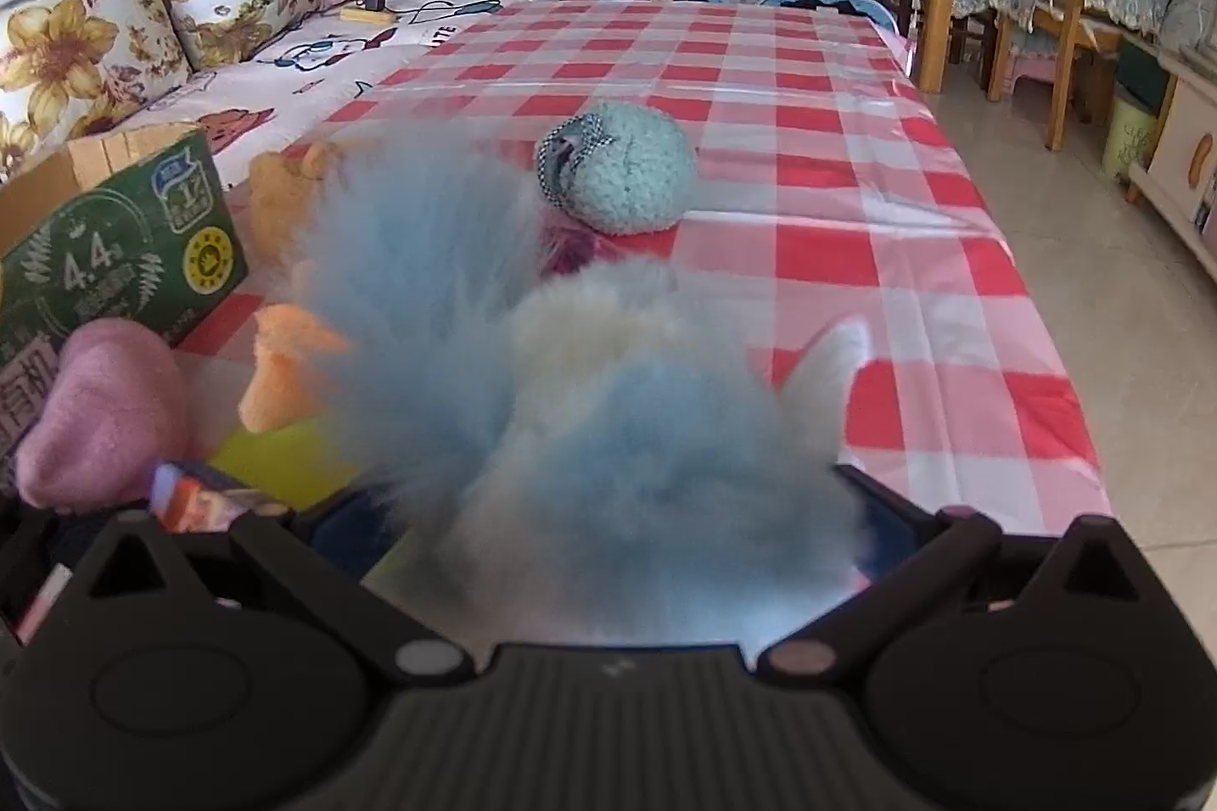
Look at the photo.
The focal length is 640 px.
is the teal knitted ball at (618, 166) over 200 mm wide No.
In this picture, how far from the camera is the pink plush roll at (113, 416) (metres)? Around 0.169 m.
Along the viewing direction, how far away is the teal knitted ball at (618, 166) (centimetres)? Around 31.8 cm.
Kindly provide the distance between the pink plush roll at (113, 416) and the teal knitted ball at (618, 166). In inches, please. Around 10.1 in.
